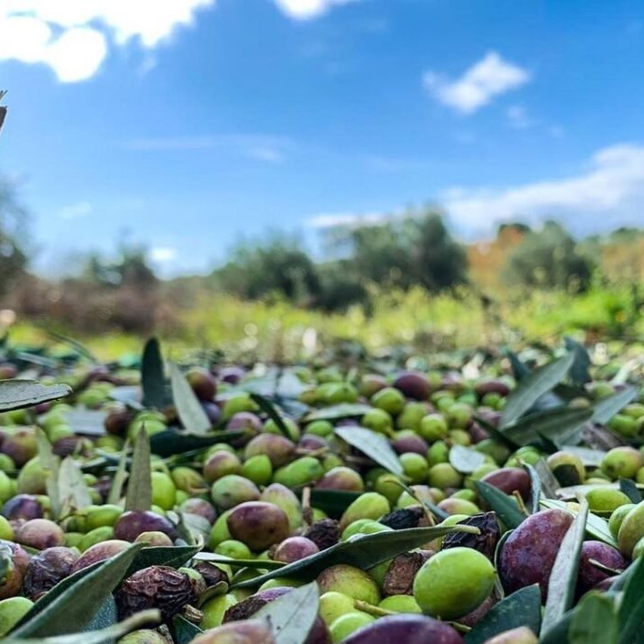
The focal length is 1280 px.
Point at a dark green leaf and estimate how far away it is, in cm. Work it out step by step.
Location: (360, 553)
Opposite edges: (233, 585), (474, 527)
Size in the image = √((474 - 233)² + (585 - 527)²) = 248 px
True size ≈ 4.9 cm
Distance from the camera = focal length × true size / size in the image = 1280 × 4.9 / 248 = 25.3 cm
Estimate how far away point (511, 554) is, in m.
0.23
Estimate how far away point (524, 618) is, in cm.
21.3
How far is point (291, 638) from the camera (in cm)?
20.2
